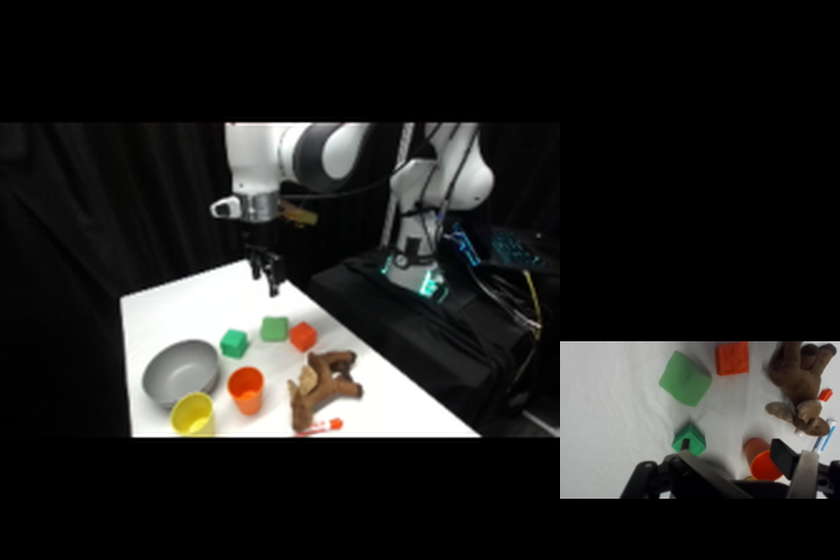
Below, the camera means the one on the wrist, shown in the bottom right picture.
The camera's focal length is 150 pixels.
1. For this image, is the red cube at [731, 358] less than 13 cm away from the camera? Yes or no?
No
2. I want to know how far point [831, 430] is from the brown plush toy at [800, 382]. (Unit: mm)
187
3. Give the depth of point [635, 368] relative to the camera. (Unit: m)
0.330
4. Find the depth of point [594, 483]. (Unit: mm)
417
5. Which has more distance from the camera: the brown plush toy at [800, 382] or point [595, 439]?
point [595, 439]
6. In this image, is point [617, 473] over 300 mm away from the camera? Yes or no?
Yes
